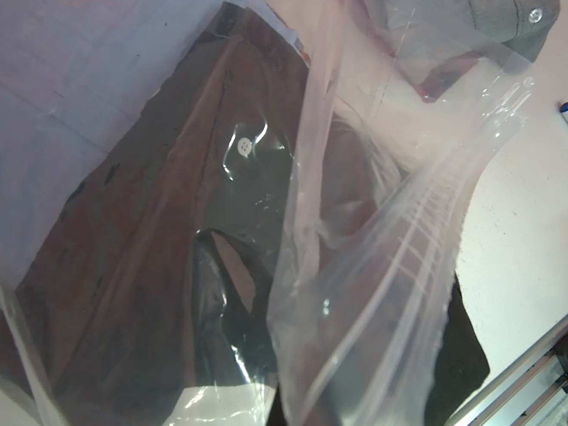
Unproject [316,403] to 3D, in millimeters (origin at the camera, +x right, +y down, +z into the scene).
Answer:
(8, 43, 72)

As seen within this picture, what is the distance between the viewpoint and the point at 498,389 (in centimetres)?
31.3

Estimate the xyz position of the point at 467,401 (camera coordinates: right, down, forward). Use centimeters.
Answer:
(19.7, 18.8, 30.4)

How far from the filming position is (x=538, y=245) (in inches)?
13.75

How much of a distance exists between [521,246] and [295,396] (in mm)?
399

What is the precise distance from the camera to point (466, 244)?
329 mm

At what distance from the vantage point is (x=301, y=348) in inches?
3.64

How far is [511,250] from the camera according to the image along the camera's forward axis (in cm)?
34.0

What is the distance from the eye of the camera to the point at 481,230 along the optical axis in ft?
1.10

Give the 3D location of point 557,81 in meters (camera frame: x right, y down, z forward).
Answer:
(0.405, -0.182, 0.397)

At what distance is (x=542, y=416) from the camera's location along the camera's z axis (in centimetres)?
31.7

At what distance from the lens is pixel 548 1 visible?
0.27 m

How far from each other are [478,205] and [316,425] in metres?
0.36

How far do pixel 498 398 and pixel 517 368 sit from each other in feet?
0.13

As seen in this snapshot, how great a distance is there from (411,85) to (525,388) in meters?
0.35

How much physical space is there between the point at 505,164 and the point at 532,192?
51mm

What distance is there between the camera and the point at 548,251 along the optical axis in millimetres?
351
